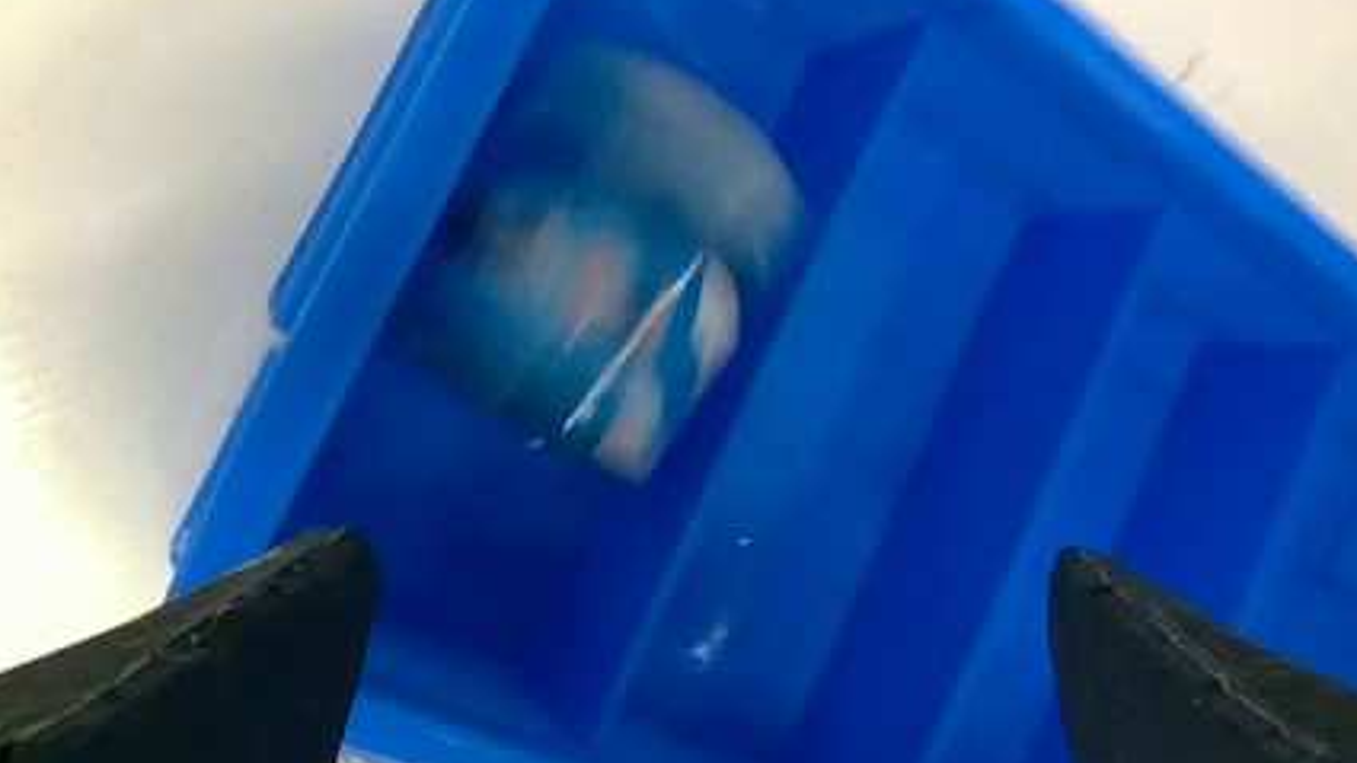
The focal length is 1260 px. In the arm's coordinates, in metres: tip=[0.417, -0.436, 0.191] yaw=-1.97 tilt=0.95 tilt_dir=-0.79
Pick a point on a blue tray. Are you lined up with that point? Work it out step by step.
Blue tray: pixel (1055, 330)
Spot straight below the gripper: (398, 478)
Gap right in the picture: about 0.165 m
Gap up in the picture: about 0.038 m
Picture right, in the arm's axes = (cos(yaw), sin(yaw)) = (cos(-1.97), sin(-1.97)) = (-0.389, -0.921)
Picture up, in the arm's axes = (-sin(yaw), cos(yaw)) = (0.921, -0.389)
Move = gap right * picture right + gap up * picture up = 0.165 * (-0.389, -0.921) + 0.038 * (0.921, -0.389) = (-0.029, -0.167) m
Goal = tip + move = (0.417, -0.436) + (-0.029, -0.167) = (0.388, -0.603) m
Length of the move = sqrt((-0.029)^2 + (-0.167)^2) = 0.169 m
Lined up (within 0.02 m)? 0.169 >= 0.02, so no
